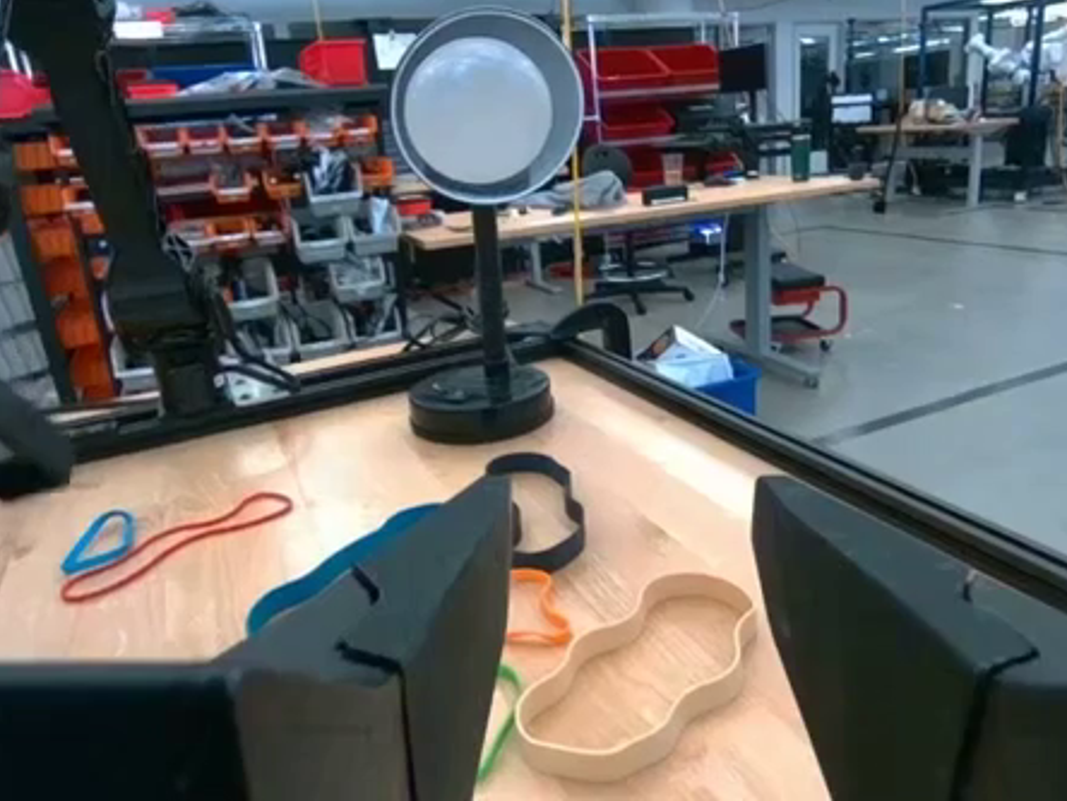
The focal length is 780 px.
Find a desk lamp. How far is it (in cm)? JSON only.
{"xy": [489, 82], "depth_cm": 49.0}
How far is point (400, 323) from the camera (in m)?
2.430
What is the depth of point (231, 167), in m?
2.156
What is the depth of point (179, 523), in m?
0.542
